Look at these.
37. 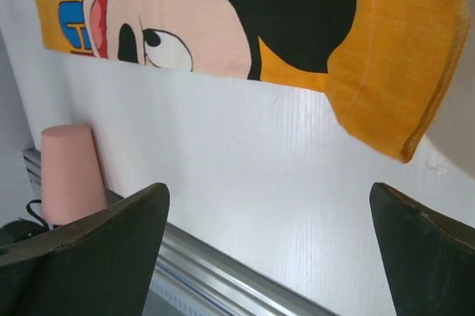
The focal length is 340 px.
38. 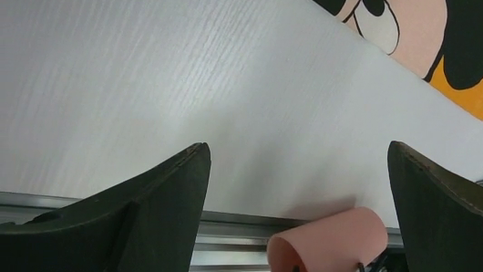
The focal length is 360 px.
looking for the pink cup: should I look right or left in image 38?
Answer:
right
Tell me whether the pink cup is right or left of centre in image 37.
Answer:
left
